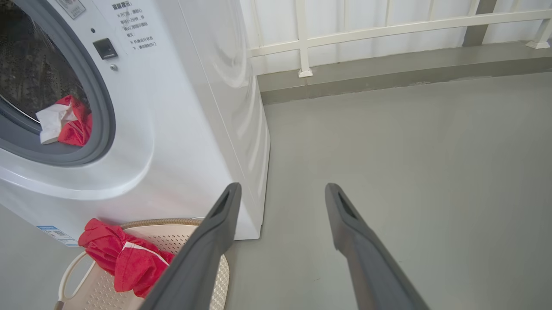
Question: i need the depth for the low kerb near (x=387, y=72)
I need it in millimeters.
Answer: 991

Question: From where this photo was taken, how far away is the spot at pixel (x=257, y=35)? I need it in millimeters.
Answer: 1065

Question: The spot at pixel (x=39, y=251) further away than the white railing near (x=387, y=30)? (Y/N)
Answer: N

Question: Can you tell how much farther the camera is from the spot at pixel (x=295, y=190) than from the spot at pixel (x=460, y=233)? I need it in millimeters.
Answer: 186

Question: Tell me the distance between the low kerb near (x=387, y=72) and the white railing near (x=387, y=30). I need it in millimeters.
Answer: 213

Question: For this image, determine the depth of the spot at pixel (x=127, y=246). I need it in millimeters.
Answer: 446

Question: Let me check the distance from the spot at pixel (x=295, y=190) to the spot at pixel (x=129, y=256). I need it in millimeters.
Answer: 446

